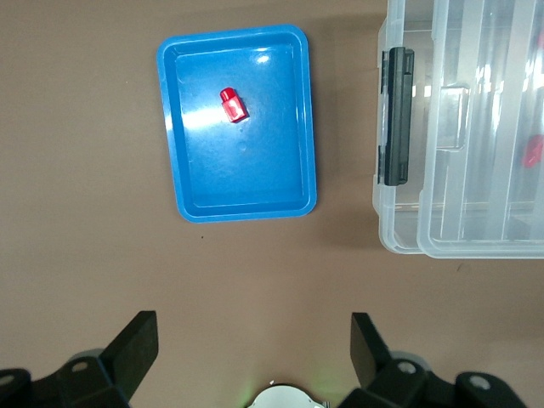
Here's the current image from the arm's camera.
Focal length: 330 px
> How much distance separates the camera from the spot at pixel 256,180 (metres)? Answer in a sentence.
From the viewpoint of this photo, the spot at pixel 256,180 is 0.631 meters away.
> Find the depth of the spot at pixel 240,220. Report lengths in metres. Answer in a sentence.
In camera coordinates, the spot at pixel 240,220 has a depth of 0.650 meters.
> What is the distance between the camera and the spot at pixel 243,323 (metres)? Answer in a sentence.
The spot at pixel 243,323 is at a depth of 0.697 meters.
